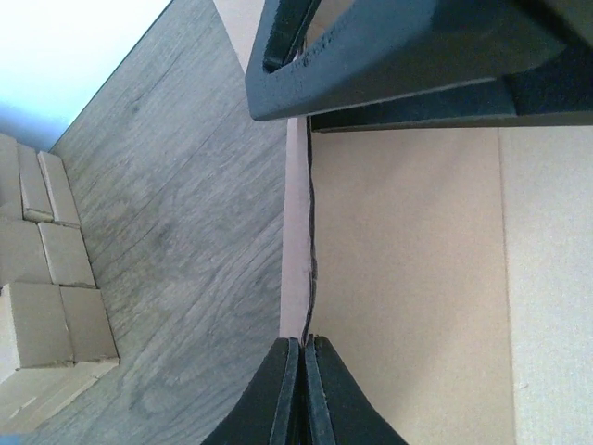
Of the point at [453, 147] and the point at [61, 370], which is a longer way from the camera? -> The point at [61, 370], it's more distant.
Of the point at [103, 268] and the point at [510, 260], which is a longer way from the camera? -> The point at [103, 268], it's more distant.
Of the point at [85, 411] and the point at [436, 368], which is a longer way from the camera? -> The point at [85, 411], it's more distant.
Tell me the distance from the camera to the point at [84, 207]. A rough figure will do. -> Maybe 498 mm.
